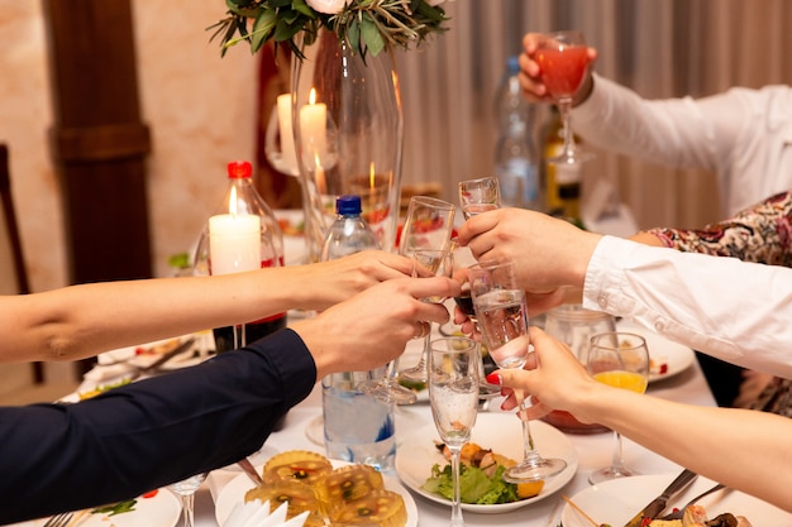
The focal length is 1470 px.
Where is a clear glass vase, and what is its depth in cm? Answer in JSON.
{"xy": [348, 135], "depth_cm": 194.3}
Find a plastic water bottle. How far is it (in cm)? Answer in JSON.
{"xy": [342, 391], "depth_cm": 167.8}
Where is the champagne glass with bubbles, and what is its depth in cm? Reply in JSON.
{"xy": [509, 350], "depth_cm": 151.7}
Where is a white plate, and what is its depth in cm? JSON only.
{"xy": [494, 440], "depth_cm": 169.5}
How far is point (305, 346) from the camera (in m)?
1.43
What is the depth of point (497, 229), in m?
1.67
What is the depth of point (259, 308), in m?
1.68
